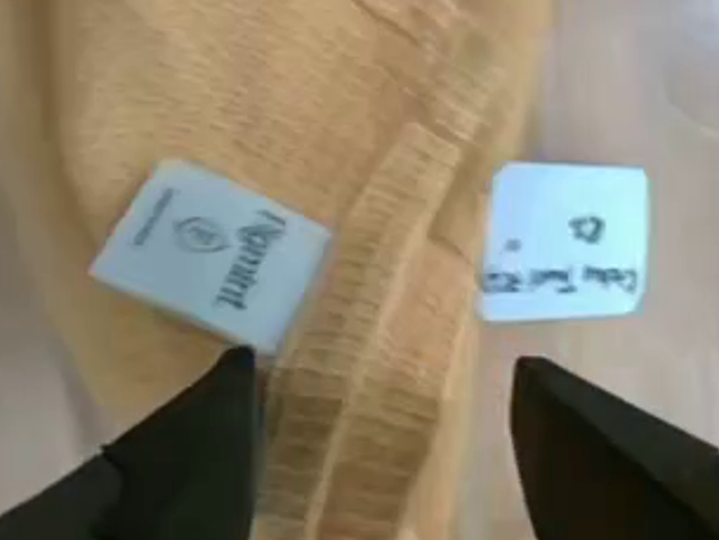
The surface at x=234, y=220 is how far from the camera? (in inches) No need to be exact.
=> 5 inches
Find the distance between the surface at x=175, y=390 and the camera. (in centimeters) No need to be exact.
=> 15 centimeters
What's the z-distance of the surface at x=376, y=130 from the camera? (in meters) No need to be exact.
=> 0.15 meters
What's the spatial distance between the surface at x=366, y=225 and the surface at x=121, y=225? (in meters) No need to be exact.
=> 0.04 meters
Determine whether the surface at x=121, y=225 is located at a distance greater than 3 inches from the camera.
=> yes
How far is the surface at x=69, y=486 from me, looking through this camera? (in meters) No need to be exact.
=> 0.07 meters
